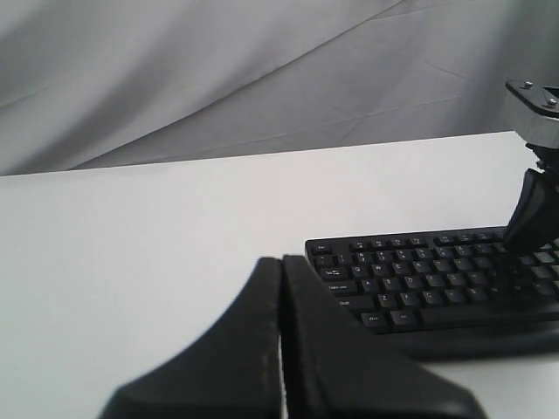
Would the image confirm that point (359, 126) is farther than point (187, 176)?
Yes

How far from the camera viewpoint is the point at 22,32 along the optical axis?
750 millimetres

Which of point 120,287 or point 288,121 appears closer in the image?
point 120,287

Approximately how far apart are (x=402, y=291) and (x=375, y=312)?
33 mm

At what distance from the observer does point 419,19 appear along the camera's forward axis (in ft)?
3.085

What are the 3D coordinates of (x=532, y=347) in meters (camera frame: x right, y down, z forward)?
(0.193, 0.120, 0.330)

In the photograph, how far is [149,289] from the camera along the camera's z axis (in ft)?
1.346

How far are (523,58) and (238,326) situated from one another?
1.136m

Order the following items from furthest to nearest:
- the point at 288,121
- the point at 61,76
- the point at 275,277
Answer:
the point at 288,121, the point at 61,76, the point at 275,277

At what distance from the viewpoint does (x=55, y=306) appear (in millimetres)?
395

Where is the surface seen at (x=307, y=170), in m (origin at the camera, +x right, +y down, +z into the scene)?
(0.040, -0.027, 0.591)

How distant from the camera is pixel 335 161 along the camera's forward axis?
0.611 m

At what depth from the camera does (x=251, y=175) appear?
0.584 m

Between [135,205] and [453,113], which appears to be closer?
[135,205]

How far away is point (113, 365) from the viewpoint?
0.338 meters

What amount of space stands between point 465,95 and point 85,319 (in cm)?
98.2

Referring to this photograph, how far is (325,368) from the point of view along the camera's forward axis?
0.209ft

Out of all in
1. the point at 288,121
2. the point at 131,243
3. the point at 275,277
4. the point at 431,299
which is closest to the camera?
the point at 275,277

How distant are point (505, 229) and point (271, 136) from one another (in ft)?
2.201

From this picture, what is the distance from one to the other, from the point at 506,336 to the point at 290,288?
0.990ft

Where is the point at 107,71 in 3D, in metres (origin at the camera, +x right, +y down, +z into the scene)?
(-0.329, -0.230, 0.838)

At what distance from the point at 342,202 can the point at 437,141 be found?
0.223 m

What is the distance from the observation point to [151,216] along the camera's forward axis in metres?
0.514
